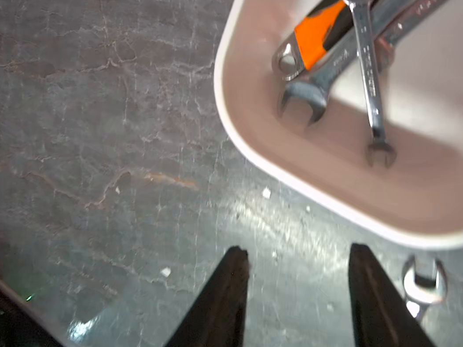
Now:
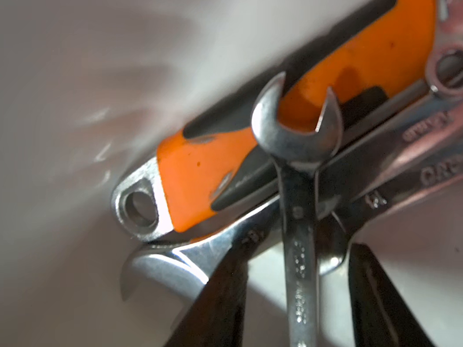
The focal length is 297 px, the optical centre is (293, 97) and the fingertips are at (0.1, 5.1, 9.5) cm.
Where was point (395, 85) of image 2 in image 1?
out of view
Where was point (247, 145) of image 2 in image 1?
[336, 11]
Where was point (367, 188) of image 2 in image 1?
[392, 18]
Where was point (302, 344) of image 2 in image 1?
[375, 110]
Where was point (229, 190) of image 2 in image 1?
[330, 36]
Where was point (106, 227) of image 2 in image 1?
[268, 82]
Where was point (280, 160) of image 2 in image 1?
[353, 4]
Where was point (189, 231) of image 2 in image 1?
[312, 66]
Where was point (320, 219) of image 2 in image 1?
[374, 38]
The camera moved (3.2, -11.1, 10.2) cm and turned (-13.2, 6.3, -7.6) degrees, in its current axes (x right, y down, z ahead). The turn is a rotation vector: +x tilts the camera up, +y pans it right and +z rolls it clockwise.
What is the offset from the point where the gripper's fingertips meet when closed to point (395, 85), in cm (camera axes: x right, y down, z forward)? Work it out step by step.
Match in image 1: out of view, so can't triangulate
Estimated depth ~ 7.9 cm
Right of the camera = (x - centre x) * depth / focal length = (395 - 293) * 7.9 / 297 = 2.7 cm
Down from the camera = (y - centre y) * depth / focal length = (85 - 97) * 7.9 / 297 = -0.3 cm
From the fingertips = (right, down, depth) - fingertips = (2.7, -0.3, 7.9) - (0.1, 5.1, 9.5) = (2.6, -5.4, -1.6) cm
Between the fingers? no
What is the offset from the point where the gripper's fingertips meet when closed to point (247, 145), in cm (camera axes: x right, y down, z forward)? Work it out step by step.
Match in image 1: (336, 11)
Lens distortion: small, but non-square pixels can throw off triangulation
Estimated depth ~ 8.9 cm
Right of the camera = (x - centre x) * depth / focal length = (247 - 293) * 8.9 / 297 = -1.4 cm
Down from the camera = (y - centre y) * depth / focal length = (145 - 97) * 8.9 / 297 = 1.4 cm
From the fingertips = (right, down, depth) - fingertips = (-1.4, 1.4, 8.9) - (0.1, 5.1, 9.5) = (-1.5, -3.7, -0.6) cm
Between the fingers? no
